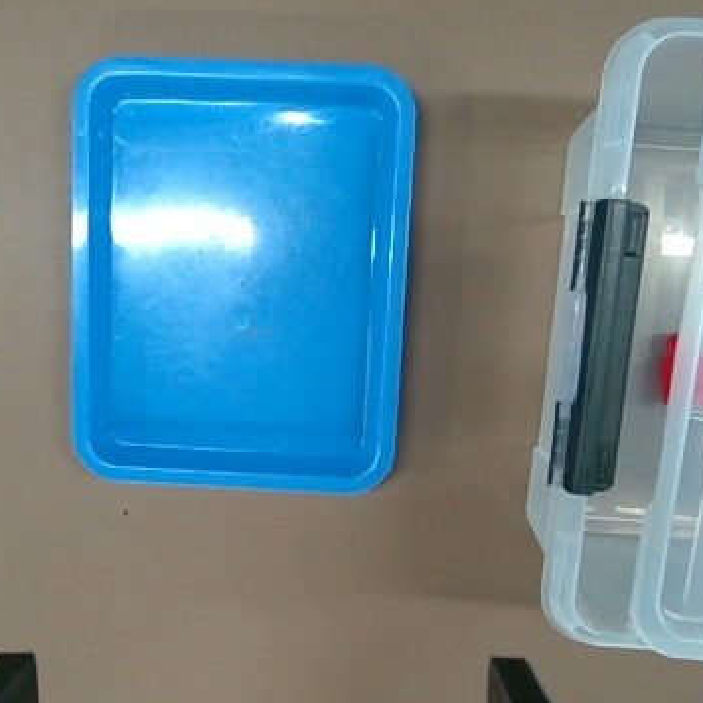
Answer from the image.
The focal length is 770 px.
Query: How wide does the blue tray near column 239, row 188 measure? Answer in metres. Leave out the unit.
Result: 0.262
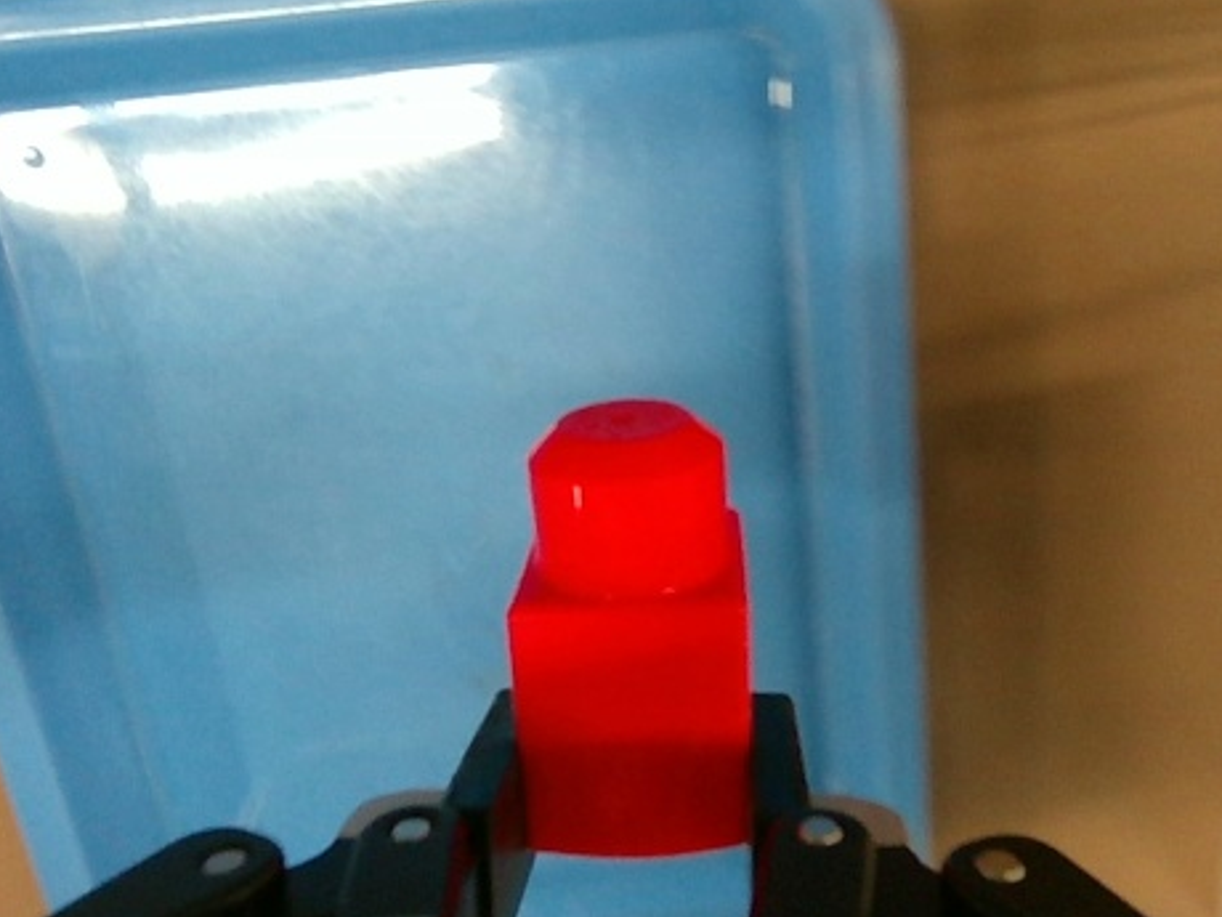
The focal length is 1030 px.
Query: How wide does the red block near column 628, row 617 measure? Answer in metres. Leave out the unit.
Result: 0.031
